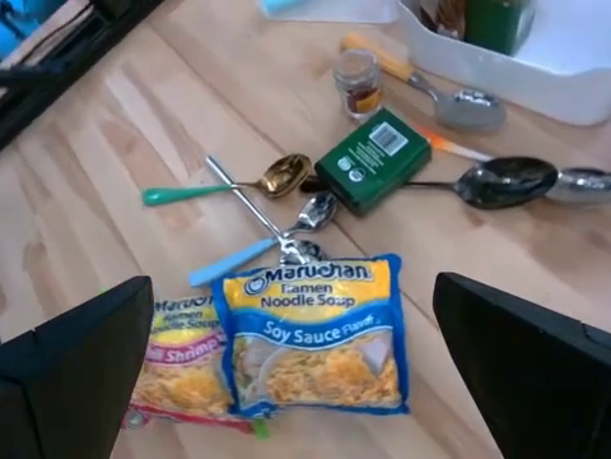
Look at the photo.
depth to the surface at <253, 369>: 29.6 centimetres.
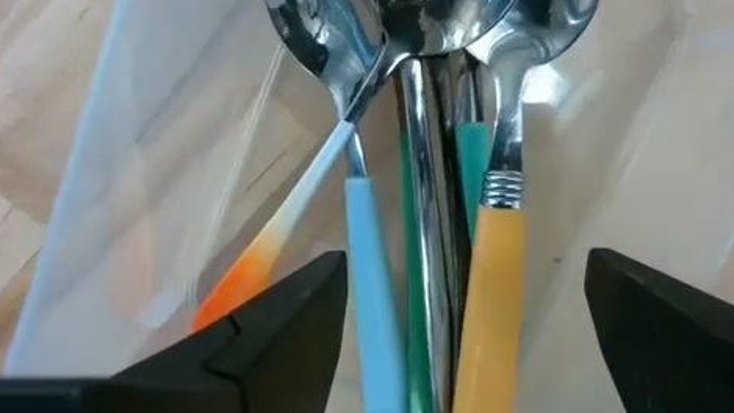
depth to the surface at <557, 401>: 19.1 centimetres.
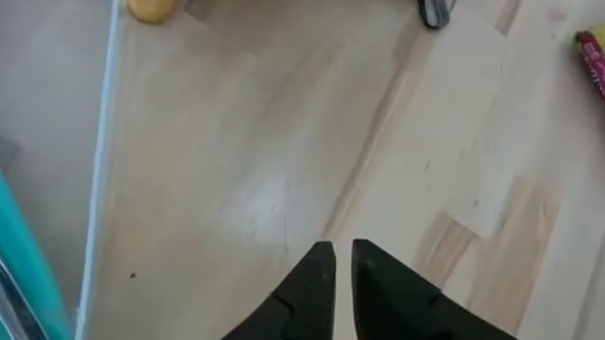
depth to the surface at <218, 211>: 20.4 centimetres.
